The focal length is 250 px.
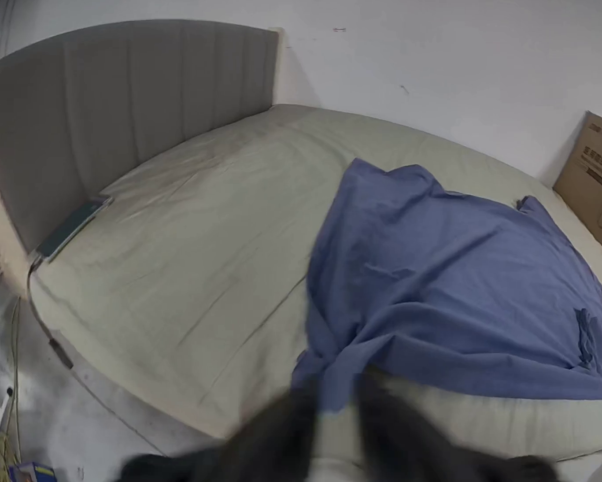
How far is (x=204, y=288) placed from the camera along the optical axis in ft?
0.833

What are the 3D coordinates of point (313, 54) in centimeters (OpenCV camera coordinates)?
(2.3, -86.8, 96.5)

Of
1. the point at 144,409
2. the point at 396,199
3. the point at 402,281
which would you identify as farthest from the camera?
the point at 396,199

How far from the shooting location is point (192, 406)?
160 mm

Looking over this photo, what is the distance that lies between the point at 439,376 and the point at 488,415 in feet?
0.247

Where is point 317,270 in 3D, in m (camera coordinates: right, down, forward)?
(0.018, 0.033, 0.278)

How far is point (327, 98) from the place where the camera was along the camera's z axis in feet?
3.528

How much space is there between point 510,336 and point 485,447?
133 mm

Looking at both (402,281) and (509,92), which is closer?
(402,281)

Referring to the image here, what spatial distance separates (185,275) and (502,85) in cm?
132.8

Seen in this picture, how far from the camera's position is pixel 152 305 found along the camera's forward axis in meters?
0.232

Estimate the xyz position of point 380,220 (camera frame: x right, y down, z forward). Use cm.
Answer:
(11.6, -3.2, 35.6)

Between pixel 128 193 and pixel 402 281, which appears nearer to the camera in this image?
pixel 402 281

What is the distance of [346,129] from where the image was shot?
2.585ft

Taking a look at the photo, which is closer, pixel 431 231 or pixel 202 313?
pixel 202 313

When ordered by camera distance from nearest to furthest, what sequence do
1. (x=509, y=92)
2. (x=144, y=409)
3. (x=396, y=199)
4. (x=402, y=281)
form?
(x=144, y=409) < (x=402, y=281) < (x=396, y=199) < (x=509, y=92)

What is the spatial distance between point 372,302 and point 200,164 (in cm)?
44.7

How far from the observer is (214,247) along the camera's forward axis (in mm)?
304

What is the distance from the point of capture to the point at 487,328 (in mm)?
209

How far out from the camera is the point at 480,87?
2.575 feet

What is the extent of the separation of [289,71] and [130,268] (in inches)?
45.58

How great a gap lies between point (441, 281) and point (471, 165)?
66.2 cm

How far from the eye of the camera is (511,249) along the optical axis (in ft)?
1.142
